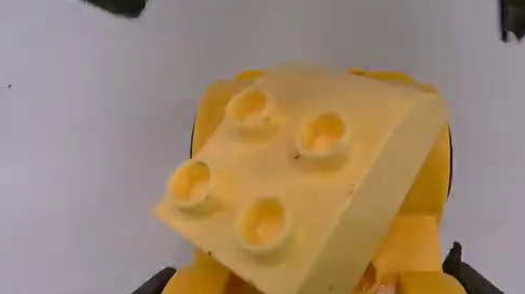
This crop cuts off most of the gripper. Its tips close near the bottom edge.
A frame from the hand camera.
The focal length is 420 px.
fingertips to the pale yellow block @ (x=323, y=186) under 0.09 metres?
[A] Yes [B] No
A
